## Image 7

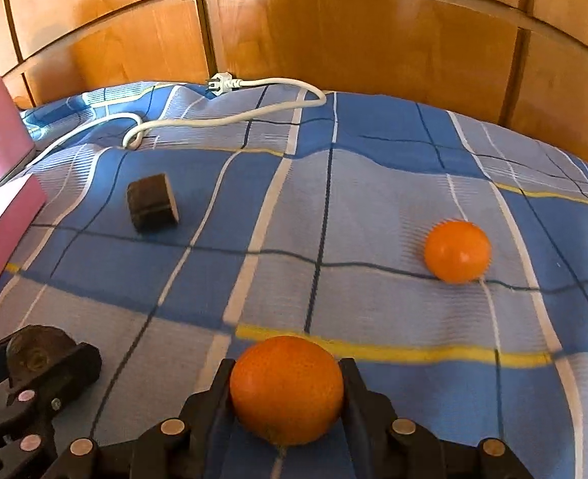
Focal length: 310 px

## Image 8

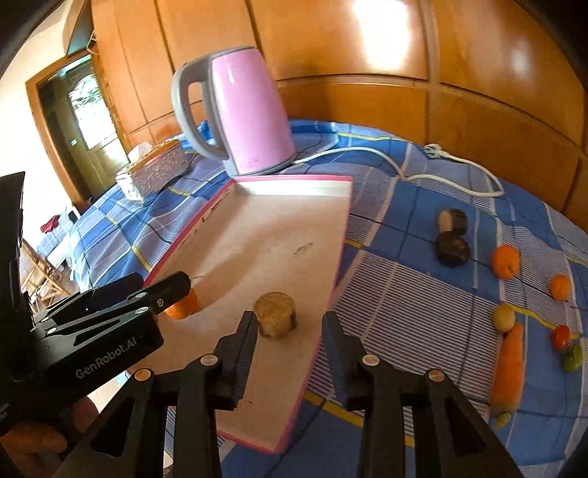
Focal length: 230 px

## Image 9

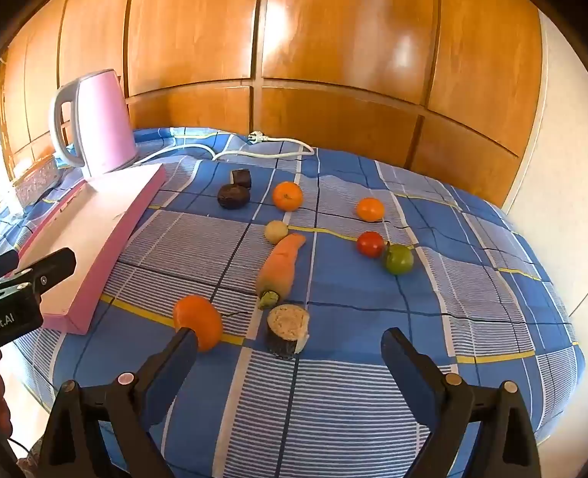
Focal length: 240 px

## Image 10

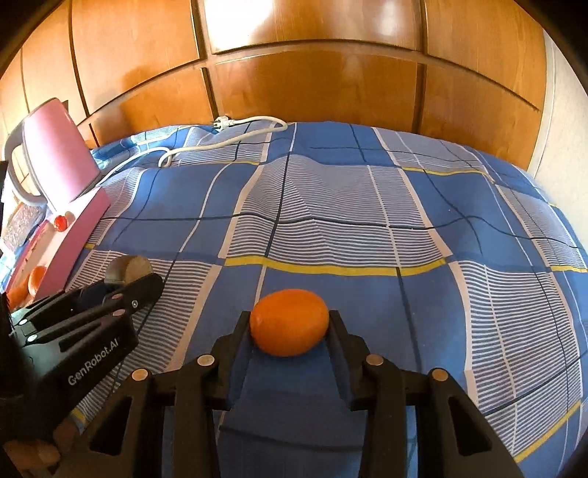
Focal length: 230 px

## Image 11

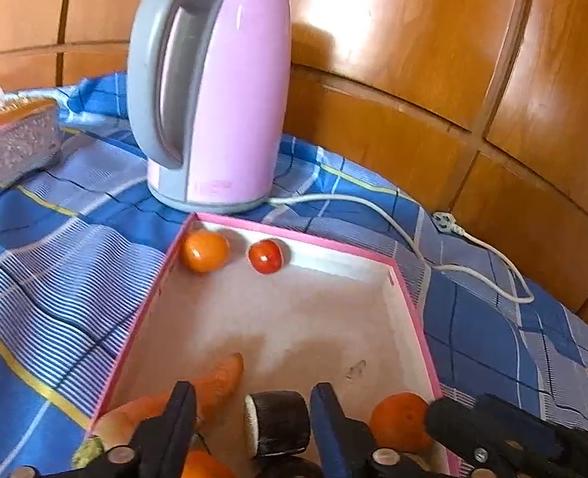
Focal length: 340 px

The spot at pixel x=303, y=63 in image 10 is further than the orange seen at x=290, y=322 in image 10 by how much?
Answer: 18.3 centimeters
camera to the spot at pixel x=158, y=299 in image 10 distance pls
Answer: 14.1 centimeters
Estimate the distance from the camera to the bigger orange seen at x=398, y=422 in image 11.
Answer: 15.8 centimeters
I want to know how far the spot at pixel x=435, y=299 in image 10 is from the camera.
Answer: 12.1 centimeters
